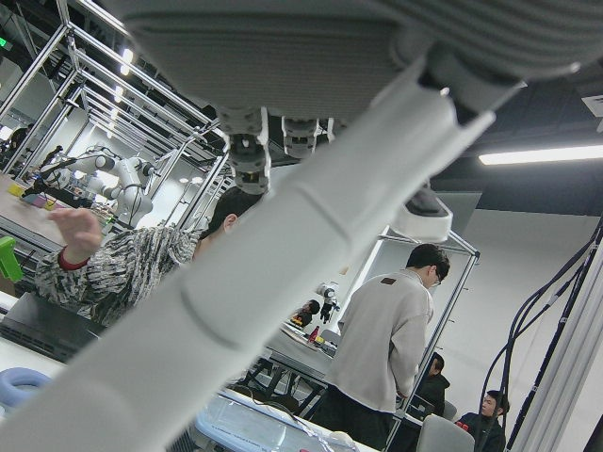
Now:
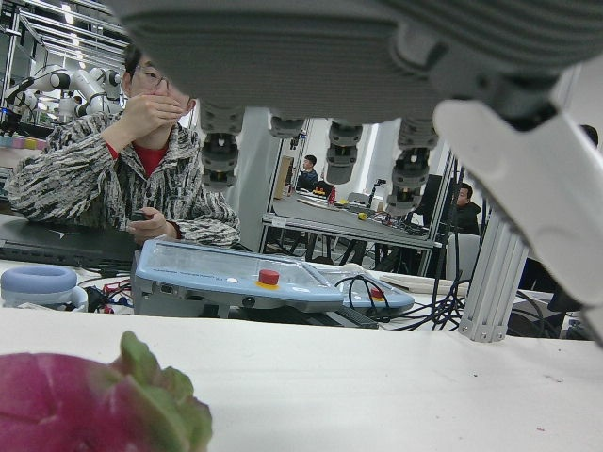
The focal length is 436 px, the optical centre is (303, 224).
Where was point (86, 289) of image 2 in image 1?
hidden
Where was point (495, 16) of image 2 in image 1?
on the gripper
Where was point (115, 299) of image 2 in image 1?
hidden
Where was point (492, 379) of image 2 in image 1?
out of view
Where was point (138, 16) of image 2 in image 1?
on the gripper
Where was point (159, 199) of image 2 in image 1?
hidden
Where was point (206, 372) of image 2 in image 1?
out of view
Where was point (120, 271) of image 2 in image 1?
hidden
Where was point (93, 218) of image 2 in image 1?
hidden
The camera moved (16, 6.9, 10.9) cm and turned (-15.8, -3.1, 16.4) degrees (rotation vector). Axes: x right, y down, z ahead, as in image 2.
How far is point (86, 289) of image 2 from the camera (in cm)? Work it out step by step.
Same point in image 1: hidden, so can't triangulate
Depth by eye: about 62.6 cm
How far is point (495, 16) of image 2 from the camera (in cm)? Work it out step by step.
Same point in image 1: it moves with the camera, so can't triangulate
Depth by eye: about 6.6 cm
